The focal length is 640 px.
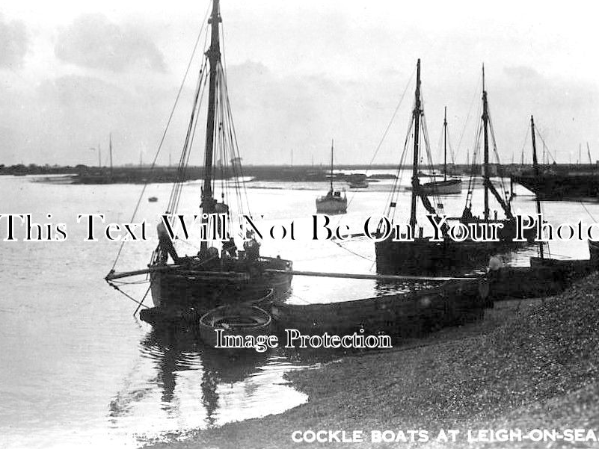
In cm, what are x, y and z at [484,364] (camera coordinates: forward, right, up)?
(1215, 350, -266)

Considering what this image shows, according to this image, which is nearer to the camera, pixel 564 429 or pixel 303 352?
pixel 564 429

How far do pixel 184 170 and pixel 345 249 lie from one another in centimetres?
1846

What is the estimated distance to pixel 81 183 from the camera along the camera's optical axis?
77.4 m

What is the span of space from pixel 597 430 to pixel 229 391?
8640 mm

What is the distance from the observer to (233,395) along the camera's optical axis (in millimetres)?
14557

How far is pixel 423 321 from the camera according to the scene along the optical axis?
18534 mm

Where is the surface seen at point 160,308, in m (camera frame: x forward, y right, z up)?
(20.61, -4.45, -2.68)

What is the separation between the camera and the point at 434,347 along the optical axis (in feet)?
52.1

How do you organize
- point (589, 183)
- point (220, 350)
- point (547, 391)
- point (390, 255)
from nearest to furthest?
1. point (547, 391)
2. point (220, 350)
3. point (390, 255)
4. point (589, 183)

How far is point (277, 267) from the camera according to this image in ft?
79.9

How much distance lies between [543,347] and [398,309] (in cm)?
632

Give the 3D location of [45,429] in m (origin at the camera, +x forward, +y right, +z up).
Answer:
(12.93, -5.09, -4.13)

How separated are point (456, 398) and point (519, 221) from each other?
13.6 meters

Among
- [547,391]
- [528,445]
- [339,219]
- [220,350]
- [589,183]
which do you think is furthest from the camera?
[339,219]

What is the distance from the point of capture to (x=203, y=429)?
12512 millimetres

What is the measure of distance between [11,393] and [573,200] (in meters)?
45.4

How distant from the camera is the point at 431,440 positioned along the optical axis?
31.1 feet

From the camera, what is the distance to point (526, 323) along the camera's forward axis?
13.6 meters

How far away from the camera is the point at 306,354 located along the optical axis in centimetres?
1747

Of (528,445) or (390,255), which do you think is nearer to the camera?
(528,445)

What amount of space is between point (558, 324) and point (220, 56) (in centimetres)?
1409

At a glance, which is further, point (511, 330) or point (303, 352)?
point (303, 352)
